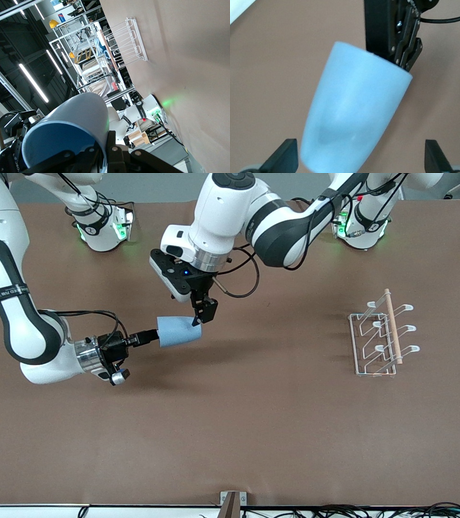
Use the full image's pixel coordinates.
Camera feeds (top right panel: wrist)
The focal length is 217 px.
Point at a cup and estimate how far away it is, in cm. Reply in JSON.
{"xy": [353, 113], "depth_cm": 20.5}
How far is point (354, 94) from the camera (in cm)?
20.3
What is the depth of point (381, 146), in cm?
44.4
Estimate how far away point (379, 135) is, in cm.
22.5
